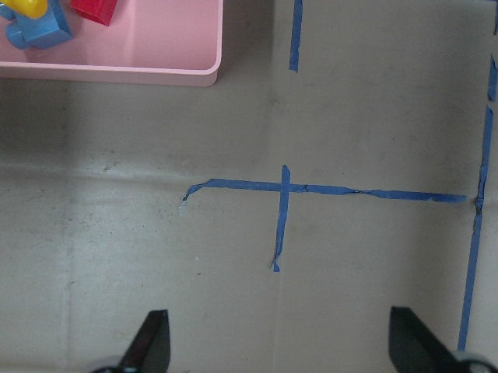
Prompt: Need depth of the blue block at (x=42, y=33) from the camera.
Response: 36.4 cm

Prompt: Which side of the fingers is the blue block at (x=42, y=33) on, and how far over?
Response: 22.3 cm left

Prompt: For the blue block at (x=42, y=33), give the up-or-down offset from the gripper's boresight in the wrist image.
Response: 18.9 cm up

